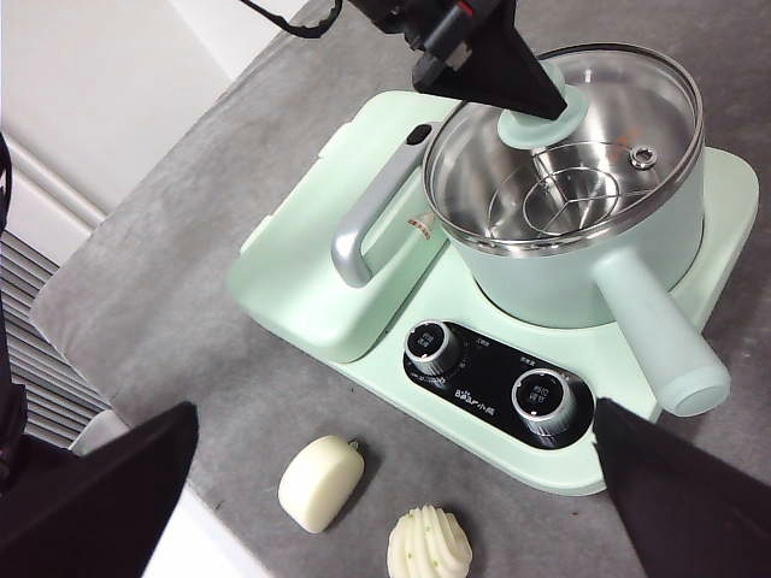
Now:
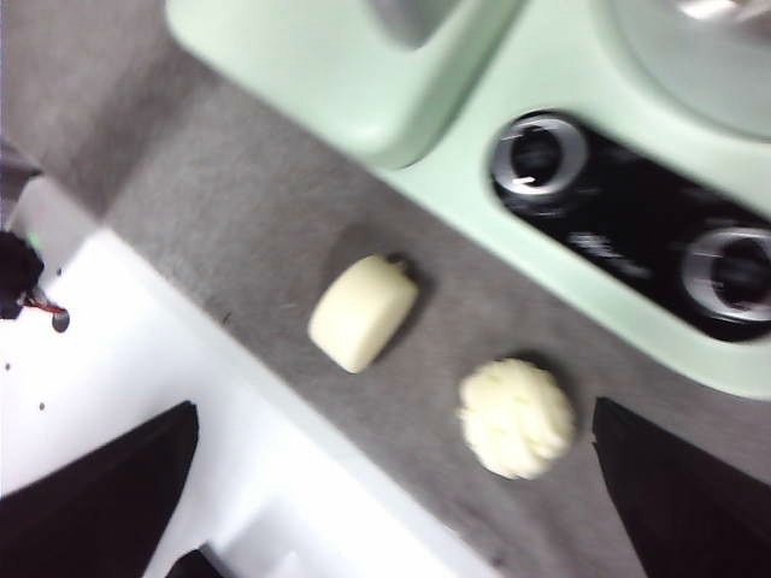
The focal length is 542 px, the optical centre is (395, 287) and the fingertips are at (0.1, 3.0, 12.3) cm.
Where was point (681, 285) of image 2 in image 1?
[514, 415]
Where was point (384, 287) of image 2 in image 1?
[335, 452]
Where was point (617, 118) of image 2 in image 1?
[479, 323]
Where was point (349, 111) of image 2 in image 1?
[320, 323]
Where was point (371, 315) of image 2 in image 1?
[324, 471]
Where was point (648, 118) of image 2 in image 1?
[496, 322]
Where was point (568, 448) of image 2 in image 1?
[462, 570]
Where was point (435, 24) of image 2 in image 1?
[375, 272]
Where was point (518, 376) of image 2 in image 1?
[428, 513]
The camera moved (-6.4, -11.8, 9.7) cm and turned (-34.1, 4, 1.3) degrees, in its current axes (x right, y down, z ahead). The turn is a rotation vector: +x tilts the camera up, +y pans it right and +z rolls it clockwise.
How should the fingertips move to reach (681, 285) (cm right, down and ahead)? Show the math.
Match in image 1: (514, 415)
Lens distortion: small
Without the rotation = (514, 415) rotated by (34.1, -4, -1.3) degrees = (477, 79)
Shift in y = 79 - 285 = -206 px
Pixels from centre = 79 - 287 = -208 px
Depth = (focal length × move down - pixels from centre × move ahead) / shift = (542 × (-11.8) - (-208) × 9.7) / (-206) = (-6395.6 - (-2017.6)) / (-206) = -4378 / (-206) = 21.3 cm
Right of the camera = (x - centre x) × depth / focal length = (681 - 395) × 21.3 / 542 = 11.2 cm
Down from the camera = (y - centre y) × depth / focal length = (285 - 287) × 21.3 / 542 = -0.1 cm
From the fingertips = (right, down, depth) - fingertips = (11.2, -0.1, 21.3) - (0.1, 3.0, 12.3) = (11.1, -3.1, 9.0) cm
Between the fingers? no
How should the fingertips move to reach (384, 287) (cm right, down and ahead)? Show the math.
Match in image 1: (335, 452)
Lens distortion: small
Without the rotation = (335, 452) rotated by (34.1, -4, -1.3) degrees = (295, 121)
Shift in y = 121 - 287 = -166 px
Pixels from centre = 121 - 287 = -166 px
Depth = (focal length × move down - pixels from centre × move ahead) / shift = (542 × (-11.8) - (-166) × 9.7) / (-166) = (-6395.6 - (-1610.2)) / (-166) = -4785.4 / (-166) = 28.8 cm
Right of the camera = (x - centre x) × depth / focal length = (384 - 395) × 28.8 / 542 = -0.6 cm
Down from the camera = (y - centre y) × depth / focal length = (287 - 287) × 28.8 / 542 = 0.0 cm
From the fingertips = (right, down, depth) - fingertips = (-0.6, 0.0, 28.8) - (0.1, 3.0, 12.3) = (-0.7, -3.0, 16.5) cm
Between the fingers? no
